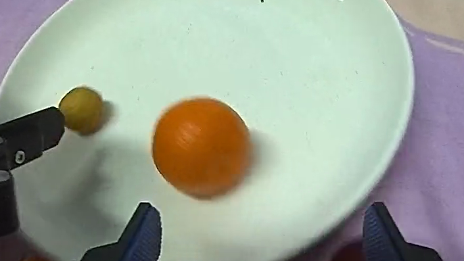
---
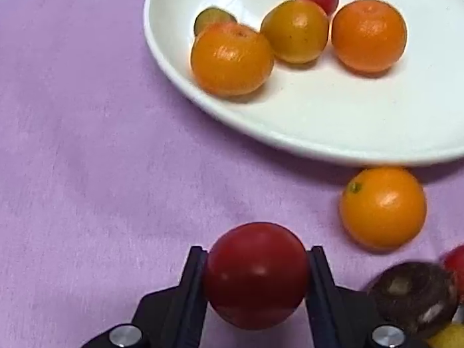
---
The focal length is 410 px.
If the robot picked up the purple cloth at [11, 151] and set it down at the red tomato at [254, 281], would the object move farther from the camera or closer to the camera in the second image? closer
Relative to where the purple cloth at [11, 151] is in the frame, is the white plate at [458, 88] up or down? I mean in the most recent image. up
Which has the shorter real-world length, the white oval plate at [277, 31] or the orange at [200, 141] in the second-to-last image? the orange
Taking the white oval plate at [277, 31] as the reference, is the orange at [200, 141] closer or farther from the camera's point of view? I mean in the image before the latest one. closer
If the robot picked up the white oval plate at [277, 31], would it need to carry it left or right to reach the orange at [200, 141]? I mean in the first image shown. left
